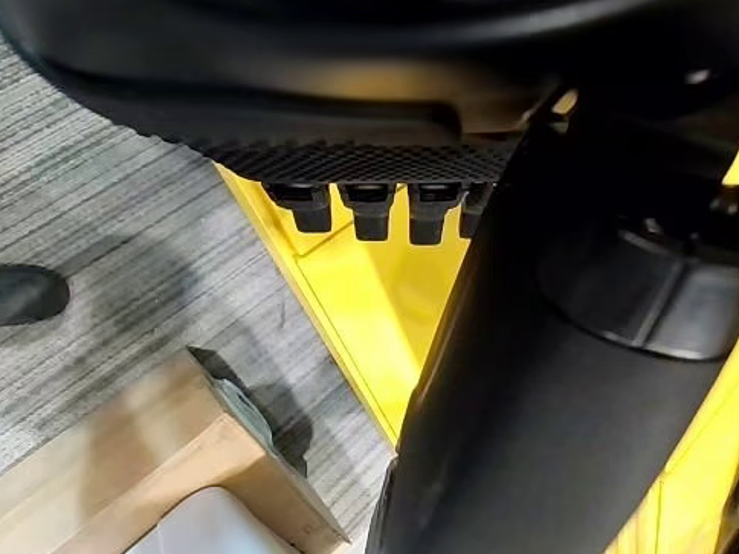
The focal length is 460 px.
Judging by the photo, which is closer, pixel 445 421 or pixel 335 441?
pixel 445 421

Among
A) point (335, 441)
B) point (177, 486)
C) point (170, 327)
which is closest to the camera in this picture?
point (177, 486)

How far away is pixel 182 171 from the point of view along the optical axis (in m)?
0.619

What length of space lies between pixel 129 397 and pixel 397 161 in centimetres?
66.3

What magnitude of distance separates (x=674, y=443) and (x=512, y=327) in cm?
2.9

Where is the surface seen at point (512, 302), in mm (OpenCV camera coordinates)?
(19, 4, 60)

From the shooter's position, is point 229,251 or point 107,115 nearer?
point 107,115

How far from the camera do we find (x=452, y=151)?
0.079m

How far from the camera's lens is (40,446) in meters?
0.628

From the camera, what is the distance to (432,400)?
0.245 feet

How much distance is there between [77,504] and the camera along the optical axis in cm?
53.5

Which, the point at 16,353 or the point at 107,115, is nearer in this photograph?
the point at 107,115

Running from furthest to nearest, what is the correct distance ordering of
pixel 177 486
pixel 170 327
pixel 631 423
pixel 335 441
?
pixel 335 441 → pixel 170 327 → pixel 177 486 → pixel 631 423

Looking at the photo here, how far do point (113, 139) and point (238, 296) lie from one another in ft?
0.853

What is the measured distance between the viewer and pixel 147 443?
567 mm

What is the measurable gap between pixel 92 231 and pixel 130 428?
0.800ft

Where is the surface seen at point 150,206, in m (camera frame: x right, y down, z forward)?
(-0.276, -0.088, 0.613)

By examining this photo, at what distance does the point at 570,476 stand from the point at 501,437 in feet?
0.038

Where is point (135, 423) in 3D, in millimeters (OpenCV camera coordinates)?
(-286, 181, 598)

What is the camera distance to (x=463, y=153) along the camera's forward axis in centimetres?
7.9

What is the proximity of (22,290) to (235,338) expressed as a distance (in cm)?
26.8

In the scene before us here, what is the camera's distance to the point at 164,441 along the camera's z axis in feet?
1.839

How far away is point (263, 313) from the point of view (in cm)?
74.3
